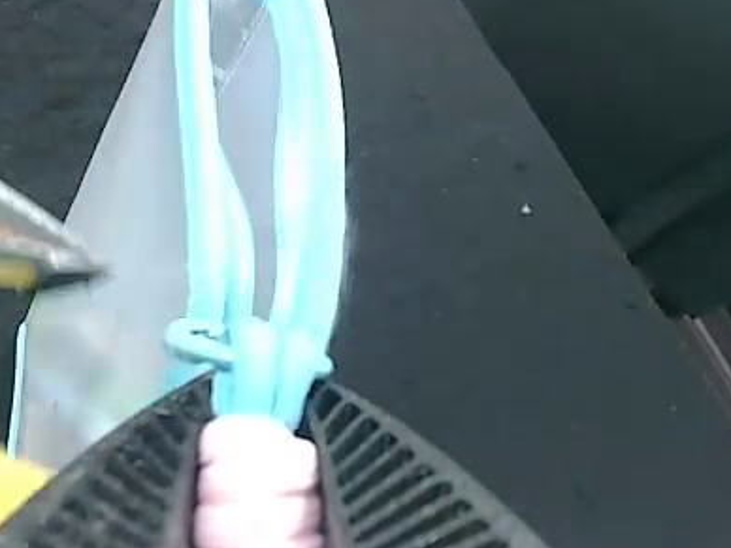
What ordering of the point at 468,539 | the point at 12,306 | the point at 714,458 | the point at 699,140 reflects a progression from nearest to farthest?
the point at 468,539, the point at 12,306, the point at 714,458, the point at 699,140

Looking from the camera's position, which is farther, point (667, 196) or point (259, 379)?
point (667, 196)

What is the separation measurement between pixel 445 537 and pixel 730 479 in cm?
41.8

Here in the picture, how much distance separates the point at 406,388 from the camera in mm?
397

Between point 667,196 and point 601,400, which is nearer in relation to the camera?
point 601,400

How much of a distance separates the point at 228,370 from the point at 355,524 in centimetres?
3.8

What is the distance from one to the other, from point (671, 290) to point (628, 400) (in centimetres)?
35.5

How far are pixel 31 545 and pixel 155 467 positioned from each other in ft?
0.06

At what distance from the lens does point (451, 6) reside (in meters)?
0.54

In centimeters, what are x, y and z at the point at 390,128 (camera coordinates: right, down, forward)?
(1.4, -7.9, 46.5)

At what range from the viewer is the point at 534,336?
1.464 ft

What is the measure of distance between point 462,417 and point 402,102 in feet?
0.59

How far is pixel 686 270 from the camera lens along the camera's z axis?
2.481 ft

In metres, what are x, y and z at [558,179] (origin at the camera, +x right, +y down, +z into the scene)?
(0.113, -0.055, 0.507)

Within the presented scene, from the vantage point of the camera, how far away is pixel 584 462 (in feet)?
1.40

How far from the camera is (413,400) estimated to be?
15.63 inches

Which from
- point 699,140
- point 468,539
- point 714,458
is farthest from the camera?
point 699,140

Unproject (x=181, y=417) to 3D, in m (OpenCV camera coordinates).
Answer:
(-0.025, 0.019, 0.114)

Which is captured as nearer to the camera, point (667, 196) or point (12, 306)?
point (12, 306)

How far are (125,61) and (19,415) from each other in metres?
0.19

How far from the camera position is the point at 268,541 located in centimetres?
10.5

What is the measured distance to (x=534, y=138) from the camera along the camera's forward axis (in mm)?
514

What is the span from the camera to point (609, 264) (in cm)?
49.4
